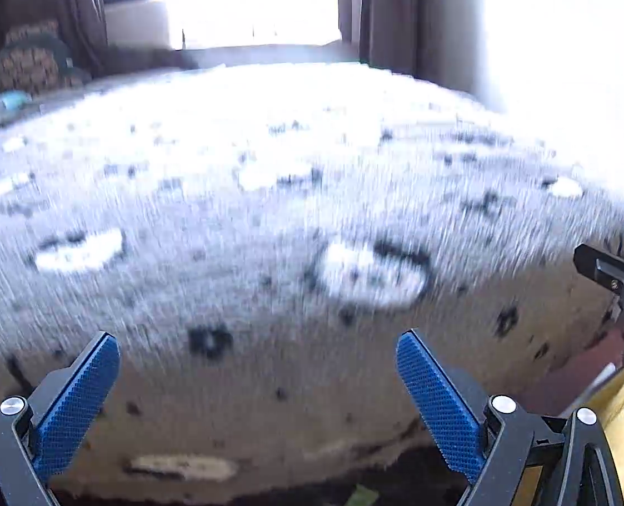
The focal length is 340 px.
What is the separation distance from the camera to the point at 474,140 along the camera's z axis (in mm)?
567

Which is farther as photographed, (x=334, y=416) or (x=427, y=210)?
(x=427, y=210)

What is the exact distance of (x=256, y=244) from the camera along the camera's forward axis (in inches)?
10.89

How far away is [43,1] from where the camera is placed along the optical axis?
0.965 m

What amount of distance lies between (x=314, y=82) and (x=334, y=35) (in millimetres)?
1092

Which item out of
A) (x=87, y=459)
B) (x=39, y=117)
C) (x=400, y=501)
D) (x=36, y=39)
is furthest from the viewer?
(x=36, y=39)

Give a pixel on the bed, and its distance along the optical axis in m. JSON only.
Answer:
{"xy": [238, 224], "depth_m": 0.299}

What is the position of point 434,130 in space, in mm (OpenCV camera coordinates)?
(234, -222, 583)

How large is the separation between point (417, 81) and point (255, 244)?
103.4 centimetres

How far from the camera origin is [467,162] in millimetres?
457

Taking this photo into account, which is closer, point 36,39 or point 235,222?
point 235,222

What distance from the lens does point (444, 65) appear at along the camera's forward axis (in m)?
1.702

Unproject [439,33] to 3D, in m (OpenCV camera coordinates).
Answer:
(0.820, -1.282, 1.640)

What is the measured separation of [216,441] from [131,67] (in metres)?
1.792

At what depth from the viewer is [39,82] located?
3.663 feet

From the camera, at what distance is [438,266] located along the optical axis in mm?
267

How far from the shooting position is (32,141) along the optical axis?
1.854 ft

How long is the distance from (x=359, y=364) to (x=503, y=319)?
0.466 ft
